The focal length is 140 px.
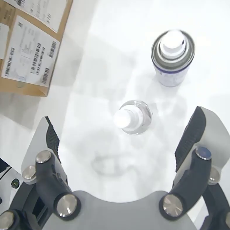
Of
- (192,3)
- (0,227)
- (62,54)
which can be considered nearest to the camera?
(0,227)

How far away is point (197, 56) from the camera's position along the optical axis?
212 millimetres

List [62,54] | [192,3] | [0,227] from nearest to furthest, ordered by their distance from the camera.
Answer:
[0,227] < [192,3] < [62,54]

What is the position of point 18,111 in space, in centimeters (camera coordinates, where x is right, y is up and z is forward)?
(-23.7, 0.6, 36.1)

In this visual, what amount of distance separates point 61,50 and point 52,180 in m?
0.299

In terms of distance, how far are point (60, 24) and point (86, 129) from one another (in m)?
0.222

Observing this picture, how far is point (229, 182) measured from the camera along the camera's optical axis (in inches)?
25.43

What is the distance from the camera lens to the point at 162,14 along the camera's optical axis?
227 mm

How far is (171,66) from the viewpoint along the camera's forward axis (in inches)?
5.52

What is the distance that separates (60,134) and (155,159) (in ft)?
0.661

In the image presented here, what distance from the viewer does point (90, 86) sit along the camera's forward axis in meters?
0.286

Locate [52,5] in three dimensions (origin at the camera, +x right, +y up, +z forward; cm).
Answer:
(-11.9, 20.0, 25.0)

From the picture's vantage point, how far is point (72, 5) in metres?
0.290

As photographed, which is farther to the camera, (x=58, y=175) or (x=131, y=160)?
(x=131, y=160)

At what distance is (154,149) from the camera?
0.805 feet

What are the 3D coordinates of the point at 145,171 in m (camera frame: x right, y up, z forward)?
(0.050, -0.100, 0.252)

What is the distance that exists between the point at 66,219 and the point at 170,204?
0.043 m

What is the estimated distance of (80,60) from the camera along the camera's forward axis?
0.290 metres

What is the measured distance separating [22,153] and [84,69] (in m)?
0.249

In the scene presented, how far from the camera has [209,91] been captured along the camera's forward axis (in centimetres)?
20.9

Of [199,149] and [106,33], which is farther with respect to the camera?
[106,33]

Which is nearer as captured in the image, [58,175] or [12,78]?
[58,175]

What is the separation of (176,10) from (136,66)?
0.119 m
